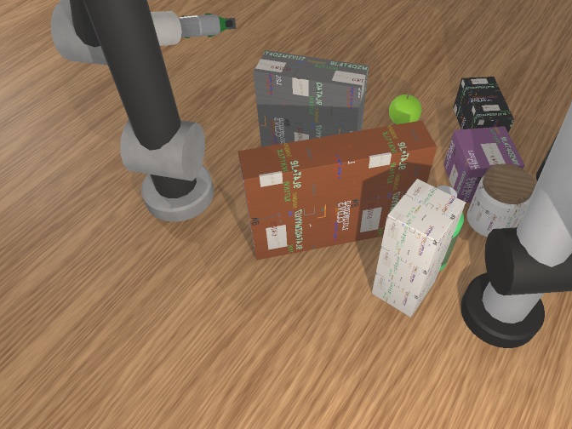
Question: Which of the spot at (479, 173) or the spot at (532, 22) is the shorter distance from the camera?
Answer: The spot at (479, 173).

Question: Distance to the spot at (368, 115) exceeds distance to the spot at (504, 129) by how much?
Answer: 0.164 m.

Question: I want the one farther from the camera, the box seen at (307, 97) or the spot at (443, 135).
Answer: The spot at (443, 135).

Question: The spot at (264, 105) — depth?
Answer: 0.800 m.

